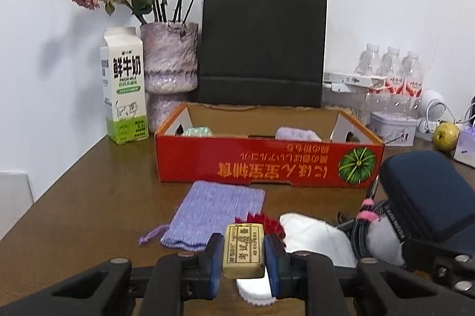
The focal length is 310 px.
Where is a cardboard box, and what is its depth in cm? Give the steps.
Pixel: (242, 153)
Edge pixels: (155, 141), (383, 150)
Apparent size = sqrt((383 - 155)^2 + (150 - 141)^2) = 228 px
Actual size: about 32.5 cm
Depth = focal length * actual size / apparent size = 310 * 32.5 / 228 = 44.2 cm
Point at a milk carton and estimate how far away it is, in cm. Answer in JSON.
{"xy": [121, 56], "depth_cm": 53.7}
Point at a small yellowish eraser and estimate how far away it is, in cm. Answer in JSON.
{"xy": [242, 240], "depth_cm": 13.6}
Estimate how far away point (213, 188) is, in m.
0.41
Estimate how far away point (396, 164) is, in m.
0.19
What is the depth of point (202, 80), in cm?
61.9
